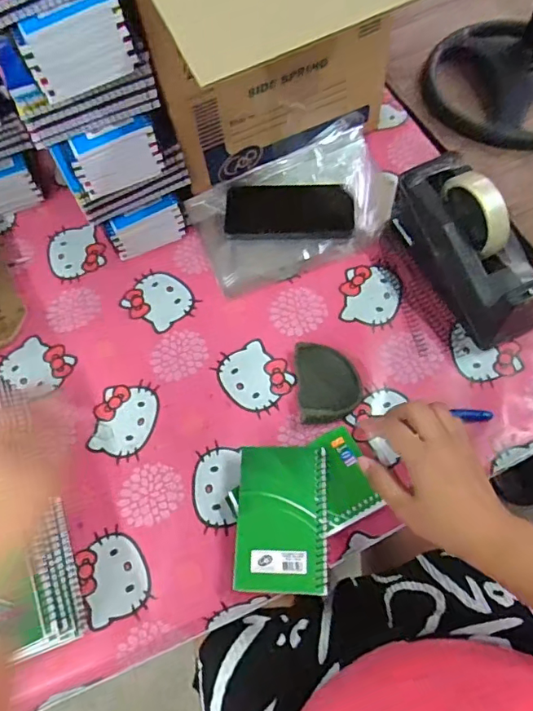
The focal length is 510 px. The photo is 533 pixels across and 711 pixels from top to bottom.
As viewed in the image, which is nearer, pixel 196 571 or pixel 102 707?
pixel 196 571

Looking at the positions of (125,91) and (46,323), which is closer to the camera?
(125,91)

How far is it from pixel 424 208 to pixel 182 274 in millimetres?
296

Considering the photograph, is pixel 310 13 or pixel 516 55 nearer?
pixel 310 13

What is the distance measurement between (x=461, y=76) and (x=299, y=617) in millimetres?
1166

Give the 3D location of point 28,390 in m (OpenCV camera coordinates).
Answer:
(-0.273, 0.040, 0.584)

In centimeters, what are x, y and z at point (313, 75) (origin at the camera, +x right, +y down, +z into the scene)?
(5.4, -32.1, 58.5)

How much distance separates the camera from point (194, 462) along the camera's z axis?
54.0cm

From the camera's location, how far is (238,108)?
0.583 m

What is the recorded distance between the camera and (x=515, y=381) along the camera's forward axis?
21.71 inches

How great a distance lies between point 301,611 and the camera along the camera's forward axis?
589 millimetres

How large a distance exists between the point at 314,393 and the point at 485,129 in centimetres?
89.6

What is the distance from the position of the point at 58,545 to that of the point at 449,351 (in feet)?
1.475

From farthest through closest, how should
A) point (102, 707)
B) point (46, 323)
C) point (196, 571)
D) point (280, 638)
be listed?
point (102, 707), point (46, 323), point (280, 638), point (196, 571)

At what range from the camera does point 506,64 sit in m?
1.104

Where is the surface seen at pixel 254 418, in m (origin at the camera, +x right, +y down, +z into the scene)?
(-0.013, 0.069, 0.558)

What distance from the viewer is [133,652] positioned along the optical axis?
0.477 meters

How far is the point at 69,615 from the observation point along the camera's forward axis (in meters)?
0.455

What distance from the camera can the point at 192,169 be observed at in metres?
0.613

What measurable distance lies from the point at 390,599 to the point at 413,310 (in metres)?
0.336

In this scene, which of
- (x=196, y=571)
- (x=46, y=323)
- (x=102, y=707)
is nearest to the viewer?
(x=196, y=571)

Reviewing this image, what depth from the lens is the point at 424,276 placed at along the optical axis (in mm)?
596

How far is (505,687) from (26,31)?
1.905 ft
